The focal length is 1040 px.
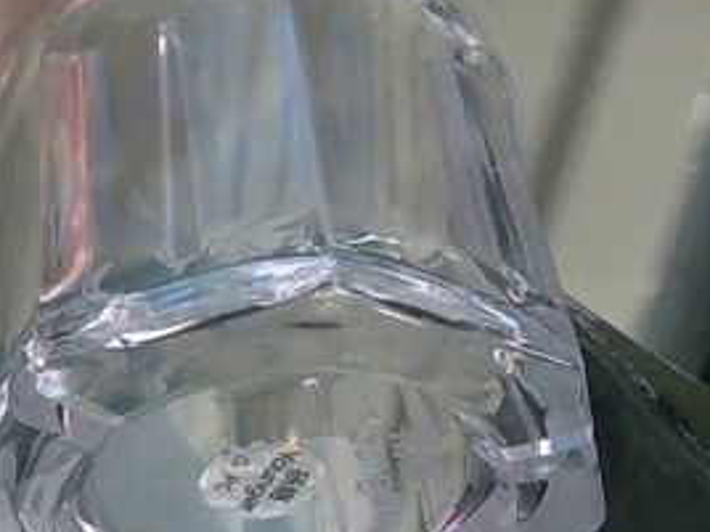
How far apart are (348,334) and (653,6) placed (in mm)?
238

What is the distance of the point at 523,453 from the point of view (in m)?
0.098

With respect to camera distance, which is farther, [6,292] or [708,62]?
[708,62]

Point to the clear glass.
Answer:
[266,236]

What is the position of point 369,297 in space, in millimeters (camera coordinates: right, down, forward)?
(1, 3, 87)

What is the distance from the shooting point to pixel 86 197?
0.312ft

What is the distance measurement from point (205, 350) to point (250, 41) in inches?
1.36

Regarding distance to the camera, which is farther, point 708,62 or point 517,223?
point 708,62

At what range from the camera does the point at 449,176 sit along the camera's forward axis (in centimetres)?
10.2

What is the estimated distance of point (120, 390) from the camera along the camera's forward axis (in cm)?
8.8

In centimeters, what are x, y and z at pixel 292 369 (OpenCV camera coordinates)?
(-0.6, 0.9, 9.1)

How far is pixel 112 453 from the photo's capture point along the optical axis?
9.3 cm

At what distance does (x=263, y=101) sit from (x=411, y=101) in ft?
0.054

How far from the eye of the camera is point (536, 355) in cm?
9.3

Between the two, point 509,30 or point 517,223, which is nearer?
point 517,223

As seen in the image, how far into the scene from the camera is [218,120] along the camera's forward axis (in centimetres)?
9.8

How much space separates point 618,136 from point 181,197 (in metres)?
0.238

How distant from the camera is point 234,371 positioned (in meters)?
0.090
